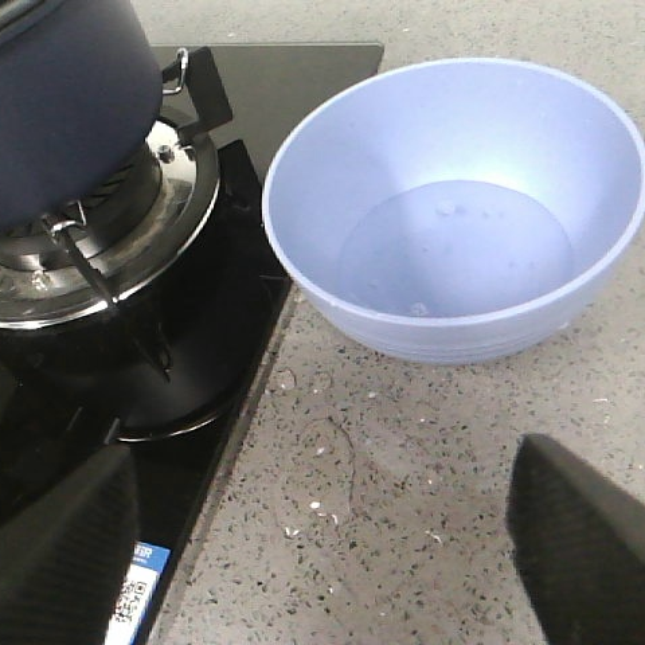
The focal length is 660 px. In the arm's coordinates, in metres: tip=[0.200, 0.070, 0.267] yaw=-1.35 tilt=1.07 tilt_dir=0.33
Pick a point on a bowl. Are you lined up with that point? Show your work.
Bowl: at (456, 202)
Where the gripper would land if lowered straight down: below the picture
Error right in the picture: about 0.044 m
Error up in the picture: about 0.203 m
Picture right, in the arm's axes = (cos(yaw), sin(yaw)) = (cos(-1.35), sin(-1.35)) = (0.219, -0.976)
Picture up, in the arm's axes = (-sin(yaw), cos(yaw)) = (0.976, 0.219)
Move = error right * picture right + error up * picture up = 0.044 * (0.219, -0.976) + 0.203 * (0.976, 0.219) = (0.208, 0.002) m
Target = tip + move = (0.200, 0.070) + (0.208, 0.002) = (0.408, 0.072) m
Length of the move = sqrt(0.208^2 + 0.002^2) = 0.208 m
Lined up (within 0.02 m)? 0.208 >= 0.02, so no
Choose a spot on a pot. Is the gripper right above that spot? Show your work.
Pot: at (26, 100)
Where the gripper would land if lowered straight down: below the picture
Error right in the picture: about -0.120 m
Error up in the picture: about 0.183 m
Picture right, in the arm's axes = (cos(yaw), sin(yaw)) = (cos(-1.35), sin(-1.35)) = (0.219, -0.976)
Picture up, in the arm's axes = (-sin(yaw), cos(yaw)) = (0.976, 0.219)
Move = error right * picture right + error up * picture up = -0.120 * (0.219, -0.976) + 0.183 * (0.976, 0.219) = (0.152, 0.157) m
Target = tip + move = (0.200, 0.070) + (0.152, 0.157) = (0.352, 0.227) m
Length of the move = sqrt(0.152^2 + 0.157^2) = 0.219 m
Lined up (within 0.02 m)? 0.219 >= 0.02, so no
